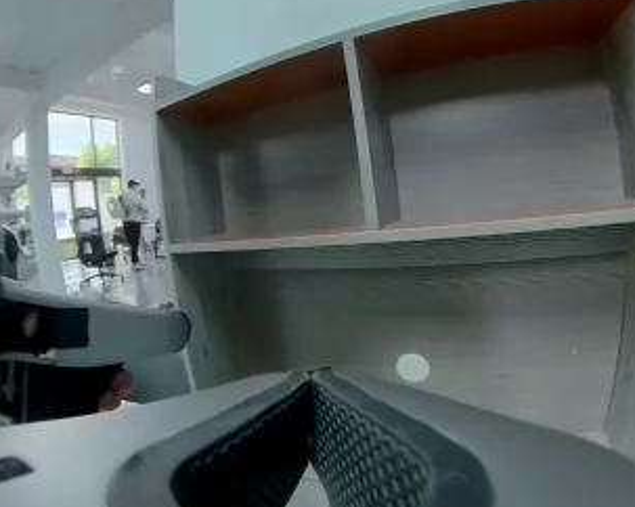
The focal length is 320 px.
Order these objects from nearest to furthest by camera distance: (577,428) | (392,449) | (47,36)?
(392,449) < (577,428) < (47,36)

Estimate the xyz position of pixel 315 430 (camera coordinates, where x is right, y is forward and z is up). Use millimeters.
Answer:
(-1, 105, -62)

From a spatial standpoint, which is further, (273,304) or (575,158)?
(273,304)

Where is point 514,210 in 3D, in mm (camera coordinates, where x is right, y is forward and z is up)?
(252, 363, 50)

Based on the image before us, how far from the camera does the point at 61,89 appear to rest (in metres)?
2.454

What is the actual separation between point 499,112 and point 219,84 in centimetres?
36.5

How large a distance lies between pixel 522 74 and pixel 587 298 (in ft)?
0.991

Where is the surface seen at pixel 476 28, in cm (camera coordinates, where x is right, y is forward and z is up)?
(17.1, 26.1, 23.3)

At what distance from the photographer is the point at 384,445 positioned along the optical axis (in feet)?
0.248

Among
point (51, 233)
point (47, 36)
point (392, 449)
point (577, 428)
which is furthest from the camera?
point (51, 233)

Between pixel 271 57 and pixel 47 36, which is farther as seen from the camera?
pixel 47 36

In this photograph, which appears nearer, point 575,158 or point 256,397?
point 256,397

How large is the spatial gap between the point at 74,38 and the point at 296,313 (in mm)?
3219

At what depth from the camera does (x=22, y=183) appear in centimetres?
267.0

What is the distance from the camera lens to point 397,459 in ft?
0.233

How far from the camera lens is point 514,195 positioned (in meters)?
0.359

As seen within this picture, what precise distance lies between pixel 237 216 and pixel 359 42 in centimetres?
35.3

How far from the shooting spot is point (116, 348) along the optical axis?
146 millimetres

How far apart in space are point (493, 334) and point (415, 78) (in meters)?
0.368

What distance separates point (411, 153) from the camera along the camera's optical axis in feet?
1.326

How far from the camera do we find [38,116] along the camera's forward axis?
2.649 meters

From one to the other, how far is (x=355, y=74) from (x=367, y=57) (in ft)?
0.194

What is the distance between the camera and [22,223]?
276.8 centimetres
